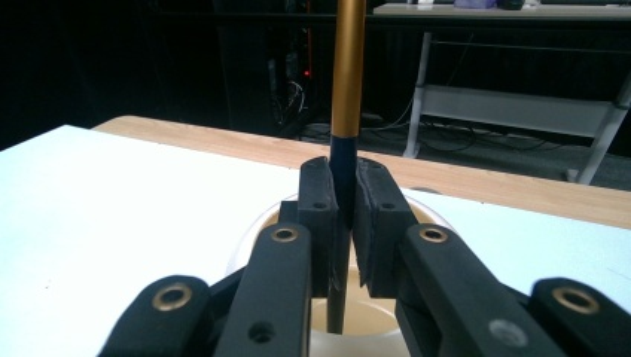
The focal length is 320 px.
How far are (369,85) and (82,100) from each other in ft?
4.17

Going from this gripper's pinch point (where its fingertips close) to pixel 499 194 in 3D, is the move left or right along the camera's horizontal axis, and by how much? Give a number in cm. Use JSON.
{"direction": "right", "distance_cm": 18.5}

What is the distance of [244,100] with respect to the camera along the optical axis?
149.7 centimetres

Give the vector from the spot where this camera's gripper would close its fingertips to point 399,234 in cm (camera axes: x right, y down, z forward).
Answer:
(1.2, 0.7, -3.4)

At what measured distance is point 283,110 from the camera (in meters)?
1.82

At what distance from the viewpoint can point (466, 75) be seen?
1421 millimetres

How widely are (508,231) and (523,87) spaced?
1.37 m

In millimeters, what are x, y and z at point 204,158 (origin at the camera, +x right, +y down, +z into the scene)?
(-139, -25, 406)

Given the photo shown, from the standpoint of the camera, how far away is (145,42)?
1.30 meters

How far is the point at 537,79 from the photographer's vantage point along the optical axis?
4.324 ft

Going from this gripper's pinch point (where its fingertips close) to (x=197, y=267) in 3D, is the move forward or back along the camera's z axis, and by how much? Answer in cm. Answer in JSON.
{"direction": "forward", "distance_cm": 14.4}

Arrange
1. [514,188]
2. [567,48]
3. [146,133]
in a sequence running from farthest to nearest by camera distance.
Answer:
[567,48] > [146,133] > [514,188]

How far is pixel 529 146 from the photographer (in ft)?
5.93

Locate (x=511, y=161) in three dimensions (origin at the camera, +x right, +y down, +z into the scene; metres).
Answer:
(1.031, -0.087, 1.693)

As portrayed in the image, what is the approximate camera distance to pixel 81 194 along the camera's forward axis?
0.35 m

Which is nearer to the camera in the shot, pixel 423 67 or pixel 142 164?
pixel 142 164

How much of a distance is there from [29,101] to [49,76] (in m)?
0.11

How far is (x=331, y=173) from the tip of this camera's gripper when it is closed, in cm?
1.6

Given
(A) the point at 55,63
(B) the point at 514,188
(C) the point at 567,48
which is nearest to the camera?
(B) the point at 514,188

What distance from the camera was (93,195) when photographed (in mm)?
347

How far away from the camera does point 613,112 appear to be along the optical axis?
1.22 metres

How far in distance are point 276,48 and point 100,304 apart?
1721mm

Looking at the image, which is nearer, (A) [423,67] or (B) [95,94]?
(B) [95,94]

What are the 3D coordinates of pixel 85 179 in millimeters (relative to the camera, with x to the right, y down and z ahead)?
(-268, 2, 375)

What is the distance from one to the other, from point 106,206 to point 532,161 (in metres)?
1.92

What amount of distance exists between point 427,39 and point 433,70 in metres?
0.15

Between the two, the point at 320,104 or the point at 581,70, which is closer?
the point at 581,70
